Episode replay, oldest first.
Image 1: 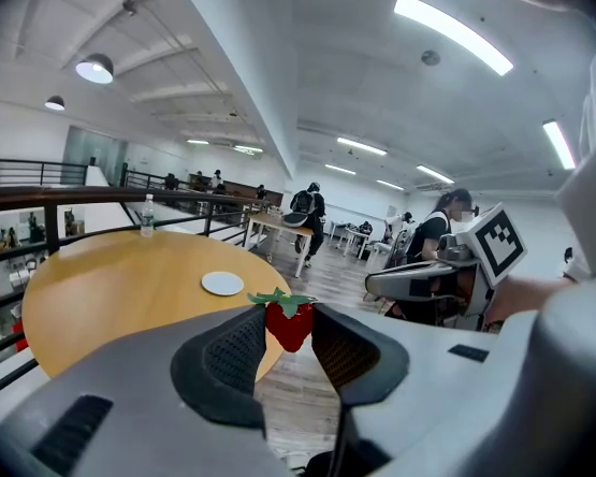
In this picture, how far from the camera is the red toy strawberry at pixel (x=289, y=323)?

Relative to the camera, the red toy strawberry at pixel (x=289, y=323) sits at a depth of 0.3 feet.

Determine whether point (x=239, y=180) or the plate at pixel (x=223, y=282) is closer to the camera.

Of point (x=239, y=180) and the plate at pixel (x=223, y=282), nearest the camera position is the plate at pixel (x=223, y=282).

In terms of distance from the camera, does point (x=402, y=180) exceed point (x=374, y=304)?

Yes

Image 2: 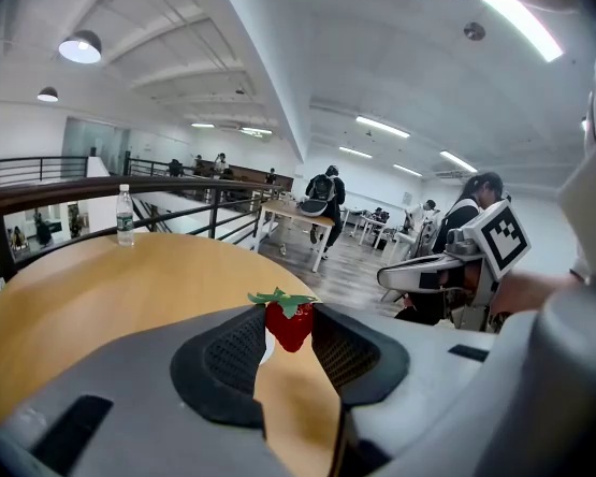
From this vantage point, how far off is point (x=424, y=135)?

Point (x=424, y=135) has a depth from the camera of 11.5 feet.

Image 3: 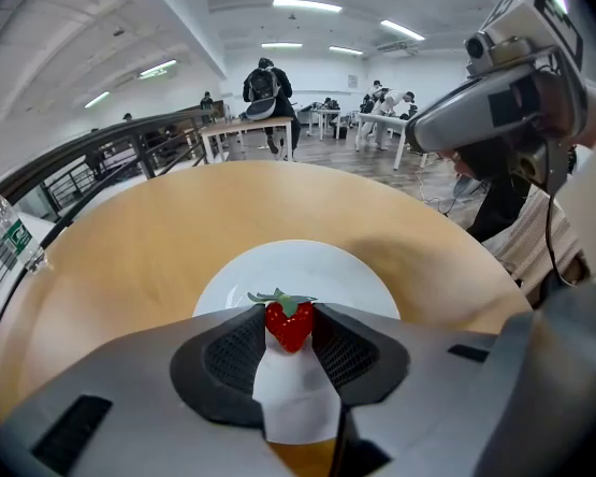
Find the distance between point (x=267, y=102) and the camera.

From the viewpoint of this photo, point (x=267, y=102) is 4.6 feet away.

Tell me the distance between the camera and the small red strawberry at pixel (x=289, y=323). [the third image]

The camera is separated from the small red strawberry at pixel (x=289, y=323) by 0.3 feet.

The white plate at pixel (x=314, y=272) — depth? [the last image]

The camera is separated from the white plate at pixel (x=314, y=272) by 0.5 feet.

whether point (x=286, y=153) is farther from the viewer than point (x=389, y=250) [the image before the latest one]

Yes

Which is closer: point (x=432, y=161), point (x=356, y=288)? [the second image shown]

In the comparison between point (x=432, y=161) and point (x=356, y=288), the closer to the camera is point (x=356, y=288).

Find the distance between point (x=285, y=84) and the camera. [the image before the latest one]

Point (x=285, y=84) appears at a camera distance of 5.3 feet.

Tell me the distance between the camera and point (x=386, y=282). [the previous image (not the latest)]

Point (x=386, y=282) has a depth from the camera of 0.6 feet.

